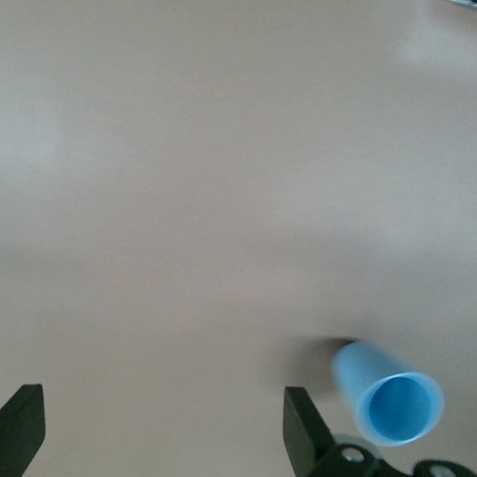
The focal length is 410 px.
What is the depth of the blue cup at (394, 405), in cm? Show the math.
Real span ≈ 12.0 cm
Opposite edges: (332, 369), (432, 427)
Apparent span = √((432 - 332)² + (427 - 369)²) = 116 px
Distance = focal length · real span / apparent span = 410 · 12.0 / 116 = 42.4 cm
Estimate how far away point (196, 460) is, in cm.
51.5
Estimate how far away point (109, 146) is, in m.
0.46
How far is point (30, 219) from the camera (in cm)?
46.9
